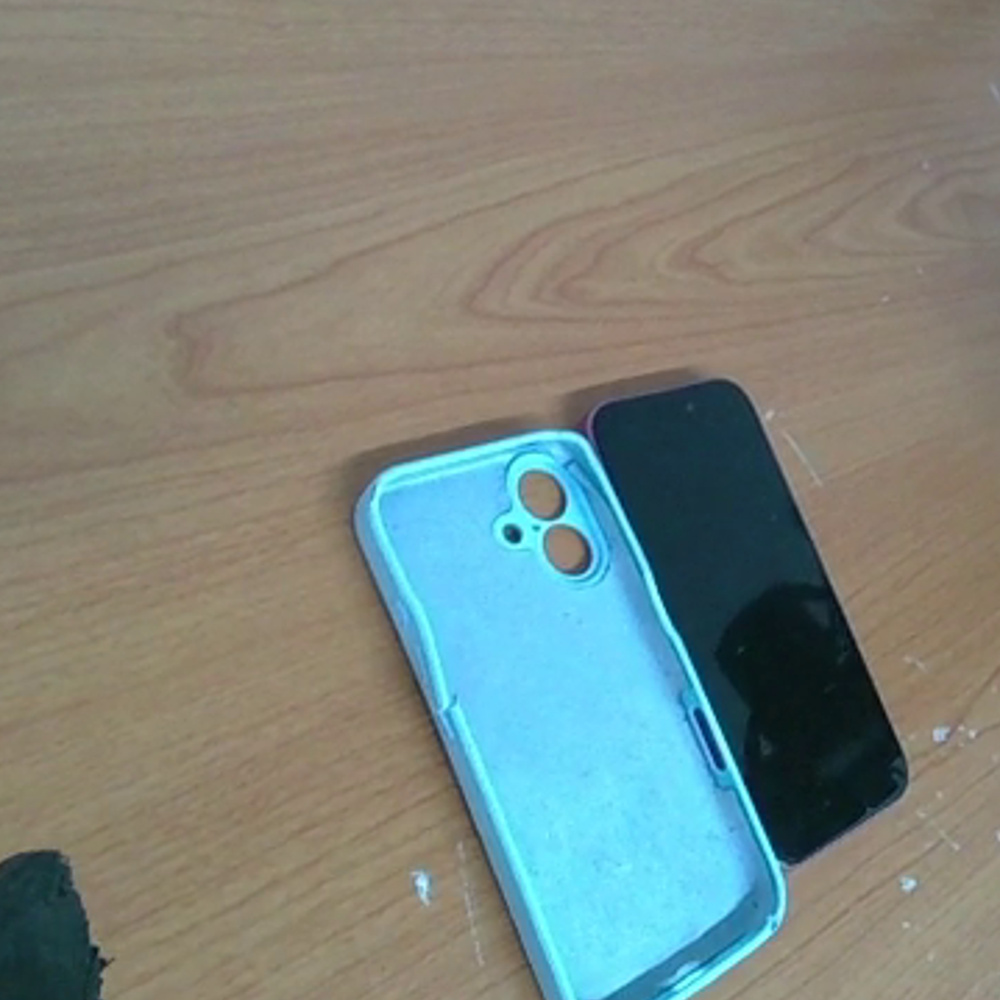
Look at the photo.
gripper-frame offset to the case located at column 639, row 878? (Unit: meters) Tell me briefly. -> Move the gripper 0.010m to the right, 0.131m down and 0.147m forward.
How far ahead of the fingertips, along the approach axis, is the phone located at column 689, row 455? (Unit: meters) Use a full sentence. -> Along where the gripper points, the separation between its tips and the phone located at column 689, row 455 is 0.246m.
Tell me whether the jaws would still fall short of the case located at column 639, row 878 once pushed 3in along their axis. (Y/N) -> Y
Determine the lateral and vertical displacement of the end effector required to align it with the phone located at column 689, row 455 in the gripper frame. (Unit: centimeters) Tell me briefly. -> The gripper should go 2.7cm to the right and 5.2cm down.
